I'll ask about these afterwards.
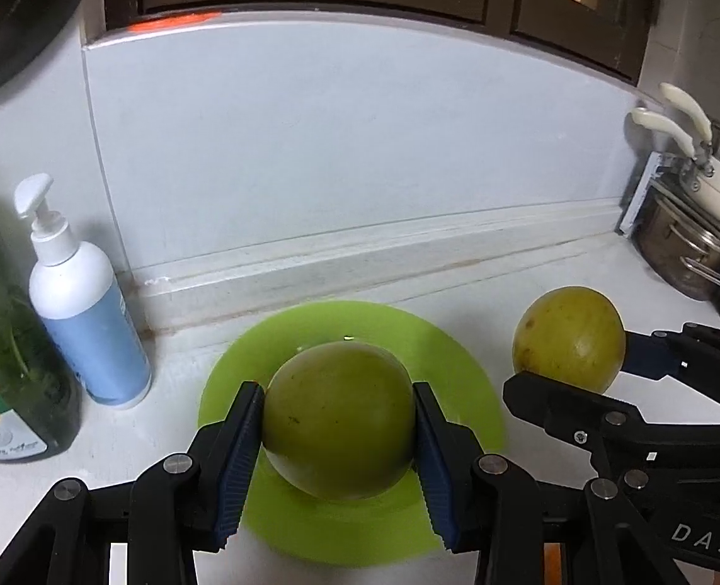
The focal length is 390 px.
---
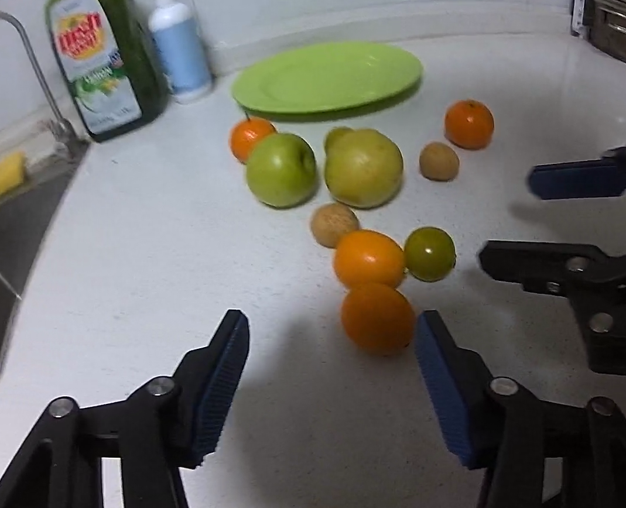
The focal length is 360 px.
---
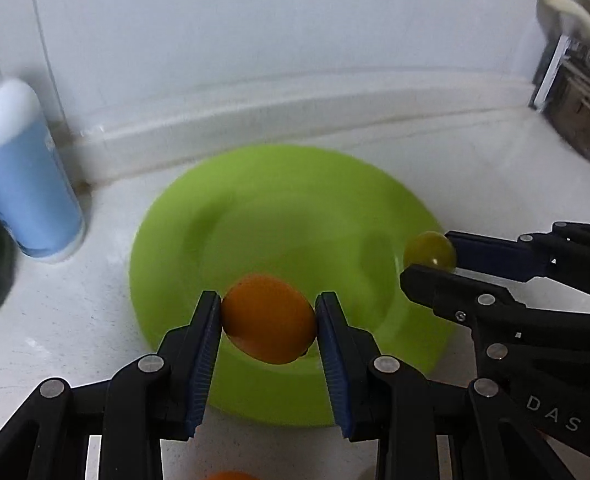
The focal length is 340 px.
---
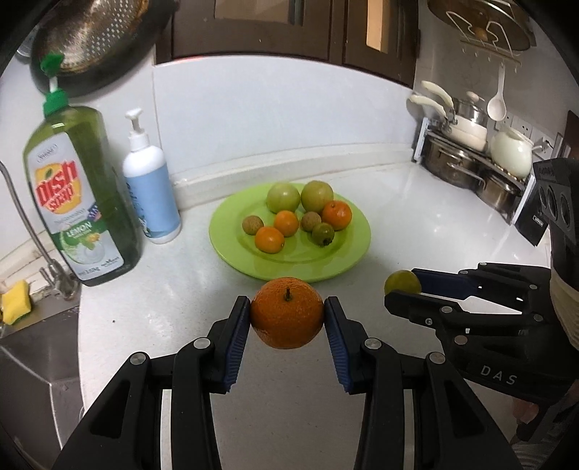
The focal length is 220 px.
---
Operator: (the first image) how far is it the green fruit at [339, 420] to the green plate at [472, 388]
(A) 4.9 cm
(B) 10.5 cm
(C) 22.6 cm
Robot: C
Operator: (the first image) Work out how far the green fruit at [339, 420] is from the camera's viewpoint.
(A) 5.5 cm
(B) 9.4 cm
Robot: B
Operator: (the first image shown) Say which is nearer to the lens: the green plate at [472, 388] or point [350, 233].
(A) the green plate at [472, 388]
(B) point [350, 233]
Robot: A
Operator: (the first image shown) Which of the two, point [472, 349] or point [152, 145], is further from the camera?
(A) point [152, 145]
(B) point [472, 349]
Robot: B
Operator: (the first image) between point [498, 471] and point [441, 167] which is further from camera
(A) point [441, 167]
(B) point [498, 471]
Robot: A
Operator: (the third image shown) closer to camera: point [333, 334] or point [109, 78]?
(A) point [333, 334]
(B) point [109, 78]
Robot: A
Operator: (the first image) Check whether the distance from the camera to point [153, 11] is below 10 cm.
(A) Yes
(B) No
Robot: B
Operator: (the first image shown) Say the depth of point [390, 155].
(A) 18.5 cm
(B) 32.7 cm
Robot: B
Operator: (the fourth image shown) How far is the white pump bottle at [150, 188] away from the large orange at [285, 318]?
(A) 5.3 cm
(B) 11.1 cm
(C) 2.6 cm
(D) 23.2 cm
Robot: D
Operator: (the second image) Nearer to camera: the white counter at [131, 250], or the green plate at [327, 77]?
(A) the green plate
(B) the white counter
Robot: B
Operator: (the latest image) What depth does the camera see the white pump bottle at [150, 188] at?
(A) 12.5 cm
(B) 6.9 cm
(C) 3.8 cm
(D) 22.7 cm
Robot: D
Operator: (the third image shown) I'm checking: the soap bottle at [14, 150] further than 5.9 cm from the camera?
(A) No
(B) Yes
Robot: B
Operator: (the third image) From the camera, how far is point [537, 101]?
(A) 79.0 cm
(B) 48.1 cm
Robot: B
